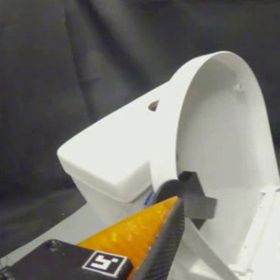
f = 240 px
1. What's farther from the viewpoint: pixel 77,79 or pixel 147,218? Reply in plain English.
Pixel 77,79 is further.
2. How far back from the lens is pixel 56,205? Reply in plain English.
That's 1.109m.
3. I'd like to know which is nearer the camera: pixel 79,51 or pixel 257,48. Reply in plain English.
Pixel 257,48, by the look of it.
4. From this vantage point, how far off is pixel 46,139? Reply in plain English.
The depth is 1.165m.
5. Need depth of pixel 83,58 from the camera. Reply in plain English.
I'd estimate 1.139m.
6. Q: distance between pixel 77,79 and pixel 83,58? Reply in plain English.
About 0.135m.
7. What is the true 3D distance from pixel 147,218 to pixel 79,51? Reply in plain English.
Approximately 1.167m.
8. What's the as-the-crow-flies distance from pixel 46,139 to pixel 56,205? Reply in plain English.
That's roughly 0.360m.
